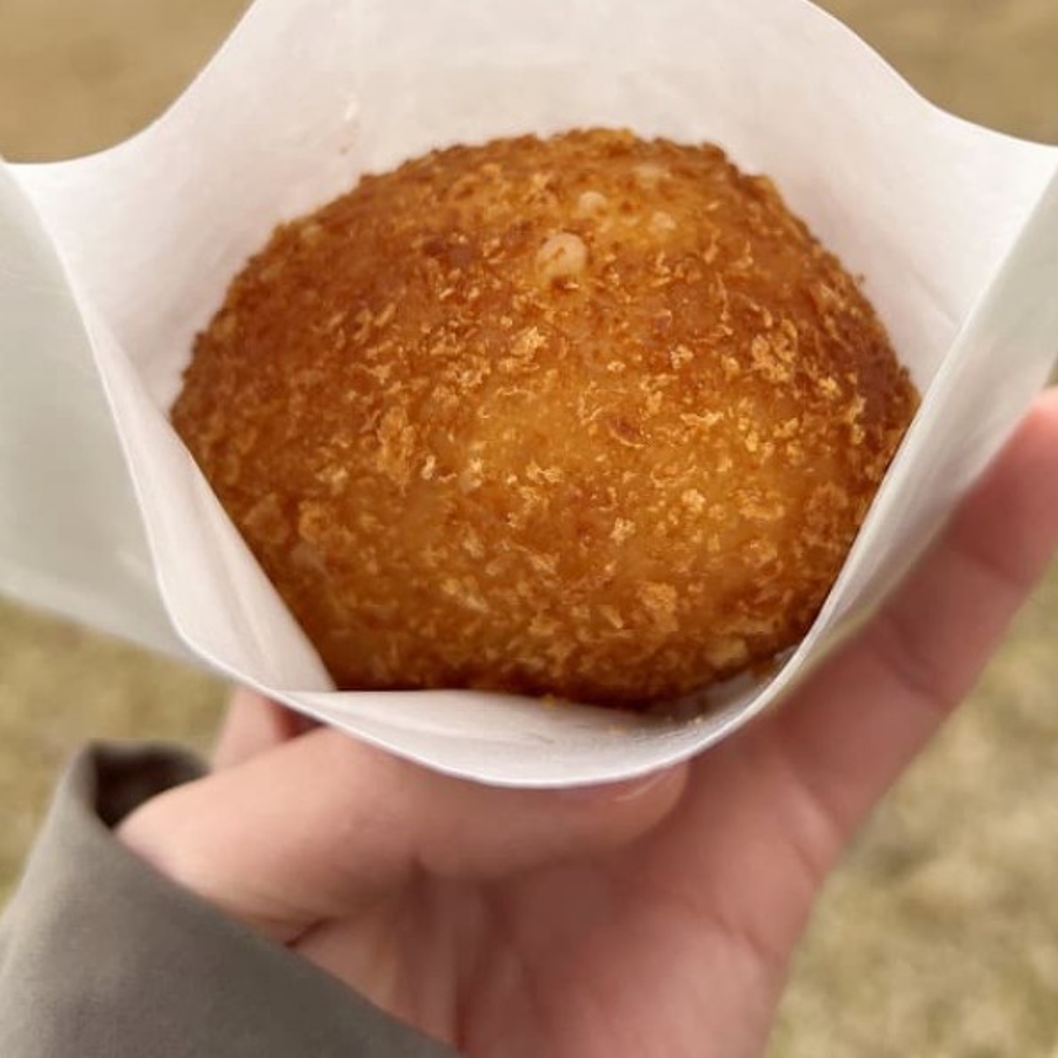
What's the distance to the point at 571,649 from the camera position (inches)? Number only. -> 10
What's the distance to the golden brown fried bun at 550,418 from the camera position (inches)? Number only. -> 10
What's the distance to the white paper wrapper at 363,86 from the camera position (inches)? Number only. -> 12
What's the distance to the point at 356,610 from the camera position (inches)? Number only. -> 11
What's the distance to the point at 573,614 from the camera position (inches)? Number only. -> 10
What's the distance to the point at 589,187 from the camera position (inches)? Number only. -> 11
